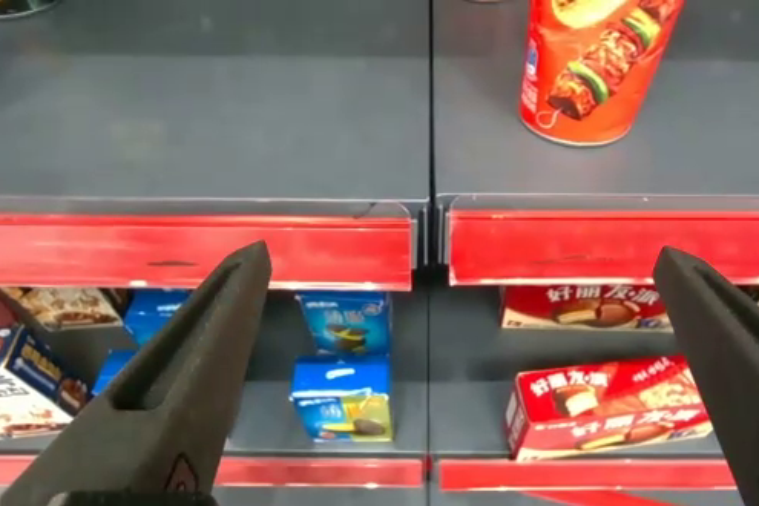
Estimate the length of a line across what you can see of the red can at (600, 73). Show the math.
Actual span ~ 6.4 cm
Opposite edges: (523, 73), (653, 73)
Span in the image = 653 - 523 = 130 px
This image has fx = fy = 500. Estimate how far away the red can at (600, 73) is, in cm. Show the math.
Distance from the camera = focal length * actual span / span in the image = 500 * 6.4 / 130 = 24.6 cm
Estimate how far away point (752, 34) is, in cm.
34.6
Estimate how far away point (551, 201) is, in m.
0.252
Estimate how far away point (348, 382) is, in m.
0.487
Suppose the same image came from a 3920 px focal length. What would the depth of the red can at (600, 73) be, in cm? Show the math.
Distance from the camera = focal length * actual span / span in the image = 3920 * 6.4 / 130 = 193.0 cm
